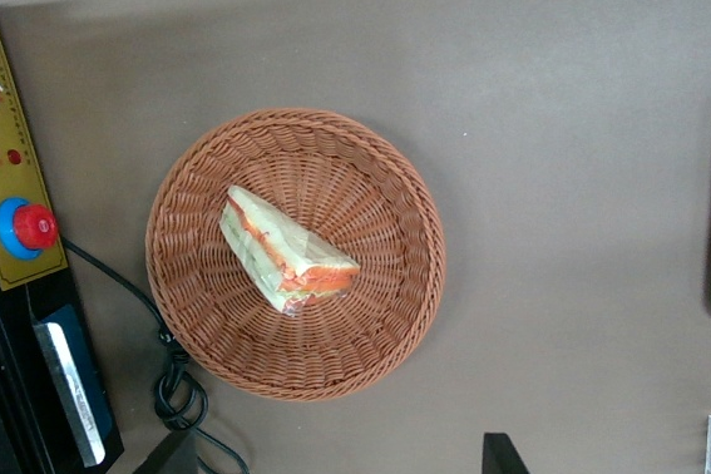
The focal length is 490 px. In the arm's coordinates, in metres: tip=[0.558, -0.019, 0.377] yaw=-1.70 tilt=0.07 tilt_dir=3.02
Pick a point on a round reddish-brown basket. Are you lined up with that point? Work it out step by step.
Round reddish-brown basket: at (335, 177)
Spot straight below the gripper: (365, 254)
Error right in the image ≈ -0.030 m
Error up in the image ≈ 0.080 m
Image right, in the arm's axes = (cos(yaw), sin(yaw)) = (cos(-1.70), sin(-1.70)) = (-0.129, -0.992)
Image up, in the arm's axes = (-sin(yaw), cos(yaw)) = (0.992, -0.129)
Move = error right × image right + error up × image up = -0.030 × (-0.129, -0.992) + 0.080 × (0.992, -0.129) = (0.083, 0.019) m
New position = tip + move = (0.558, -0.019) + (0.083, 0.019) = (0.641, 0.000) m
Length of the move = √(0.083² + 0.019²) = 0.085 m
Lined up (within 0.02 m)? 0.085 ≥ 0.02, so no
